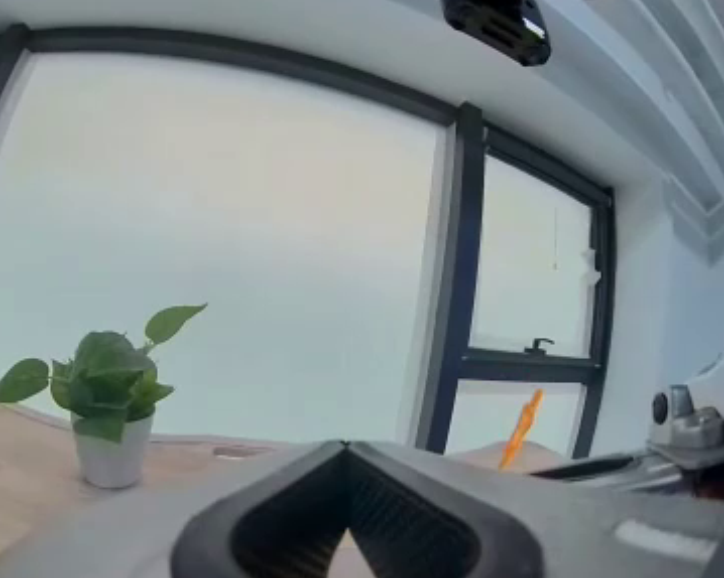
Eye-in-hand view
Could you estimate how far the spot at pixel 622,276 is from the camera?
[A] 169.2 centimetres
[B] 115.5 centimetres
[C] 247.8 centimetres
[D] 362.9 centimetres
[B]

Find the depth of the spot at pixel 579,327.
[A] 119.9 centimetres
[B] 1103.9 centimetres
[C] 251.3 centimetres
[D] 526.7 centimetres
[A]

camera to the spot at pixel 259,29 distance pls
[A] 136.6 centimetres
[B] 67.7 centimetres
[B]

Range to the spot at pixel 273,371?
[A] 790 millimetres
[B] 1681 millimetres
[A]

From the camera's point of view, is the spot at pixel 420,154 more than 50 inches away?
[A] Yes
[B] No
[B]

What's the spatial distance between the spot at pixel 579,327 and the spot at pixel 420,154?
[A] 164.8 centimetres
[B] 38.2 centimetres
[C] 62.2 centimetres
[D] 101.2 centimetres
[D]

